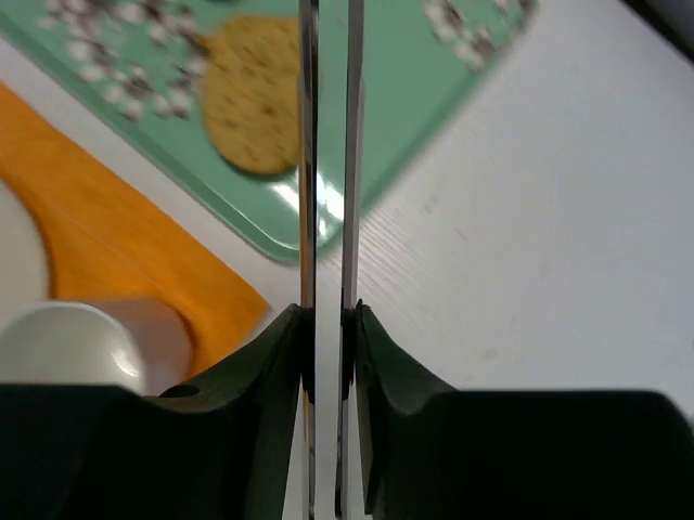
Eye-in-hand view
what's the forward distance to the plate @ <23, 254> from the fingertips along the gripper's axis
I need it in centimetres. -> 11.5 cm
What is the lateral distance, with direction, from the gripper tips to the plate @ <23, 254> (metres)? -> 0.228 m left
